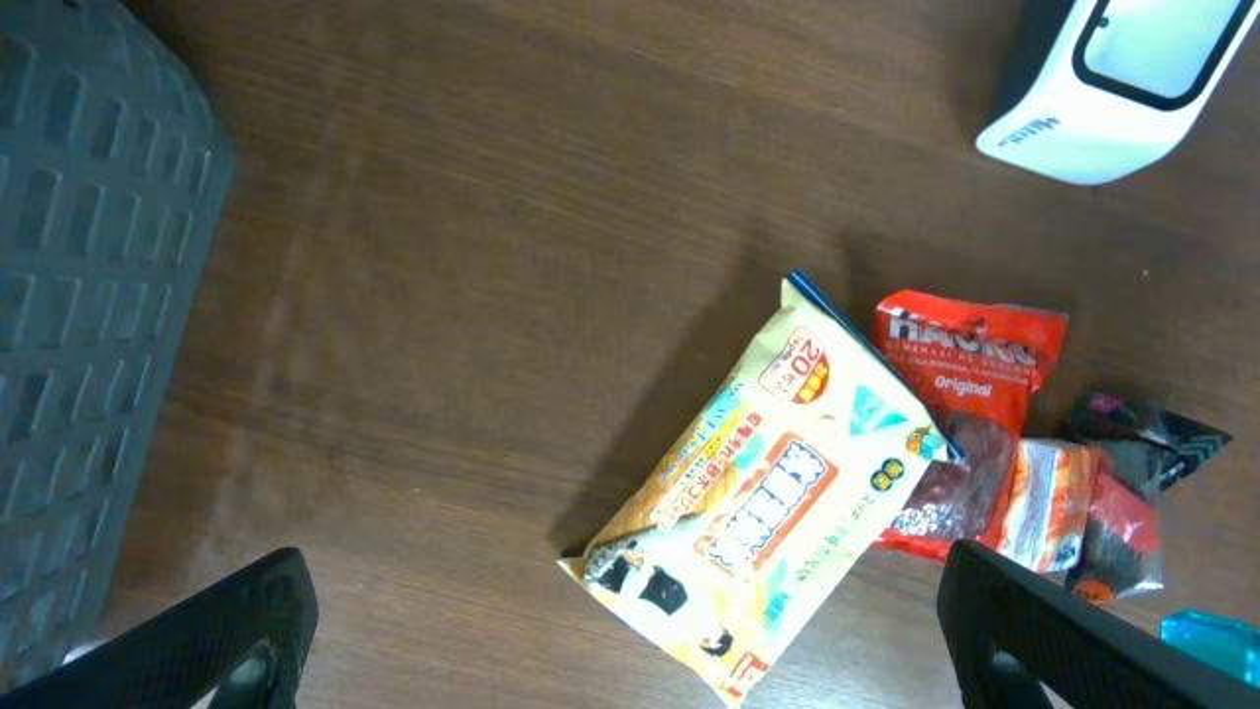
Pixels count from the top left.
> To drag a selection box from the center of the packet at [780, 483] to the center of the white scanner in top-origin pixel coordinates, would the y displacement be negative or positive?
negative
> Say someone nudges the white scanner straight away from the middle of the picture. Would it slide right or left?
right
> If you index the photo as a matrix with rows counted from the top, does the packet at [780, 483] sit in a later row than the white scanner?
yes
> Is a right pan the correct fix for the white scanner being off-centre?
yes
